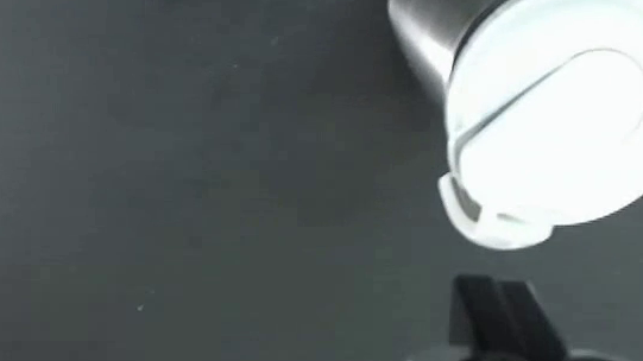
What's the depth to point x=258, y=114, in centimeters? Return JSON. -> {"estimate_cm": 55}
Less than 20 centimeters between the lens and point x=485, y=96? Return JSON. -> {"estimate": false}
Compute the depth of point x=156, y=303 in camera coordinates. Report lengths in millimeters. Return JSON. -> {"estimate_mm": 601}
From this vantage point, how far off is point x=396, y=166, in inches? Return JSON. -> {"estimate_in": 22}
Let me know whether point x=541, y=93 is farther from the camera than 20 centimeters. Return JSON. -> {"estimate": true}
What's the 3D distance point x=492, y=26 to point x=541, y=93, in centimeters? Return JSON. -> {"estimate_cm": 3}
